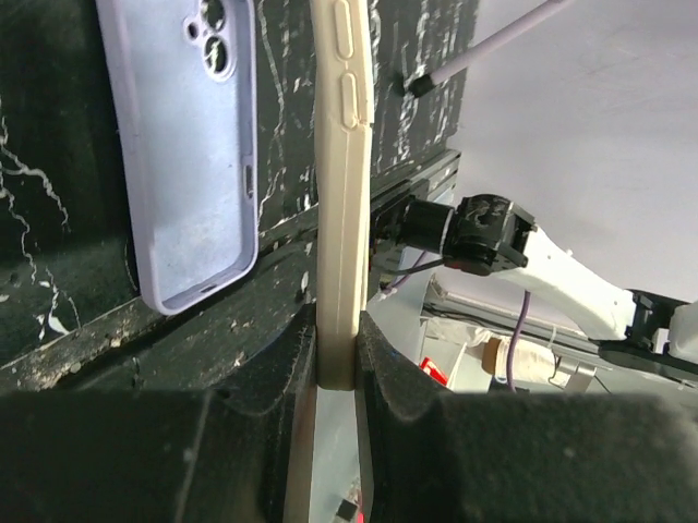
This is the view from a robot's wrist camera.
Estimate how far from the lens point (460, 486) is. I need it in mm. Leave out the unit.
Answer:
33
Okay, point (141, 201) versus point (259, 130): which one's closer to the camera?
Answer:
point (141, 201)
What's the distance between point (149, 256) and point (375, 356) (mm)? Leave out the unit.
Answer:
135
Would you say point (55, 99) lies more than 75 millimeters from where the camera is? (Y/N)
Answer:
Y
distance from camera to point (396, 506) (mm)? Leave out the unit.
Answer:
61
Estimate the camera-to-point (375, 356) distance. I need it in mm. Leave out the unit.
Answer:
97
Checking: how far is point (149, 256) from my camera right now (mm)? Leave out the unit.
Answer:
192
